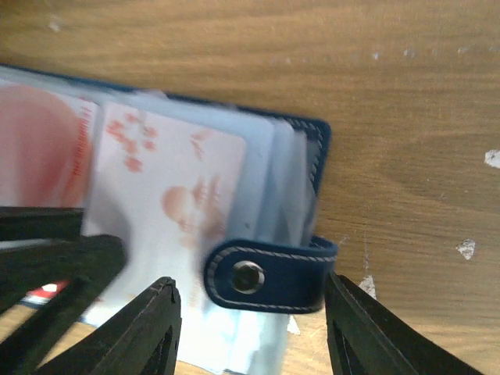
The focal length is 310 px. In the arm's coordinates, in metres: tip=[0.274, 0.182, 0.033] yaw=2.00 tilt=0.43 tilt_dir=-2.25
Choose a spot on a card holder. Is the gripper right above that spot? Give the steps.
Card holder: pixel (248, 275)
Where the gripper would land: (252, 293)
Error right in the picture ≈ 0.000 m
Error up in the picture ≈ 0.008 m
Picture right, in the arm's axes = (cos(yaw), sin(yaw)) = (cos(2.00), sin(2.00)) = (-0.416, 0.909)
Picture up, in the arm's axes = (-sin(yaw), cos(yaw)) = (-0.909, -0.416)
Move = error right * picture right + error up * picture up = 0.000 * (-0.416, 0.909) + 0.008 * (-0.909, -0.416) = (-0.007, -0.003) m
Goal = tip + move = (0.274, 0.182) + (-0.007, -0.003) = (0.267, 0.179) m
Length of the move = sqrt((-0.007)^2 + (-0.003)^2) = 0.008 m
Lined up (within 0.02 m)? 0.008 < 0.02, so yes
